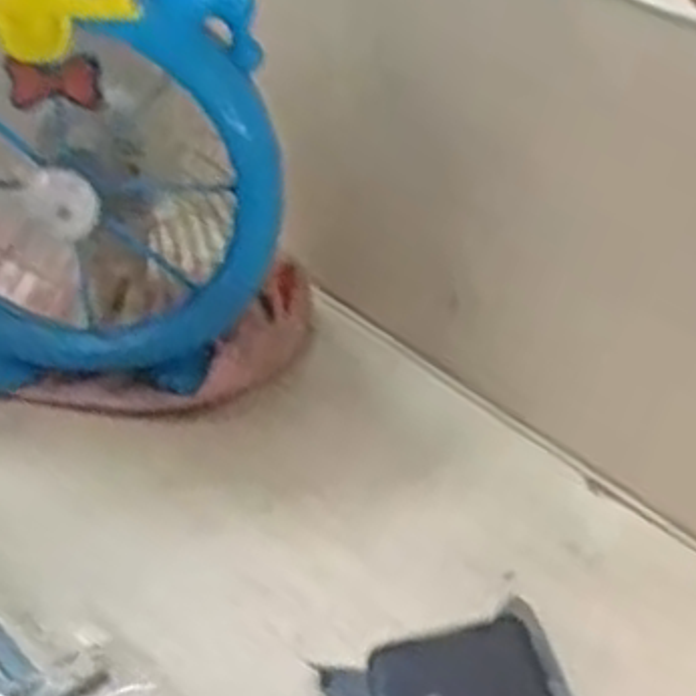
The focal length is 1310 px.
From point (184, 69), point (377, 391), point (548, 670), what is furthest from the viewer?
point (377, 391)

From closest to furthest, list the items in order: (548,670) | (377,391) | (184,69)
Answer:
1. (548,670)
2. (184,69)
3. (377,391)

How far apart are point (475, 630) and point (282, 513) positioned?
0.420 feet

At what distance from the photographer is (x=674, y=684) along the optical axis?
0.65 meters

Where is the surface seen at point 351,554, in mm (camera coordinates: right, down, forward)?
(2, 106, 669)

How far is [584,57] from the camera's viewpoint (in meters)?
0.61

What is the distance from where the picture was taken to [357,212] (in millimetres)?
792

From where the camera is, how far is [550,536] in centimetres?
68.5

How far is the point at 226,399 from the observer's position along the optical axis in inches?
30.55

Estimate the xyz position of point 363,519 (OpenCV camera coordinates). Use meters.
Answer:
(0.008, 0.091, 0.688)

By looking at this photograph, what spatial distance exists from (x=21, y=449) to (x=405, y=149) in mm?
276

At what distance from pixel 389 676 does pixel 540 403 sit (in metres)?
0.20

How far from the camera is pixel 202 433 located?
752 mm

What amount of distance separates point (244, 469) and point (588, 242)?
0.22 meters

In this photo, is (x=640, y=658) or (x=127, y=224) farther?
(x=127, y=224)

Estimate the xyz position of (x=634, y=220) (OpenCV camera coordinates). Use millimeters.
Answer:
(137, -61, 633)

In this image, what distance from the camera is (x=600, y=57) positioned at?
60.0cm

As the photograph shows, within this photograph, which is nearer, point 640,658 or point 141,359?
point 640,658

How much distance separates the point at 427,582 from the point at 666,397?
0.15 metres

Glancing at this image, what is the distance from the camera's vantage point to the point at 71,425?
0.77 meters

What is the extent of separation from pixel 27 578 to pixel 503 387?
286mm

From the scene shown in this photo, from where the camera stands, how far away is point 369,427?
2.426 feet

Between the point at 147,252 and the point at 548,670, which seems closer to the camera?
the point at 548,670
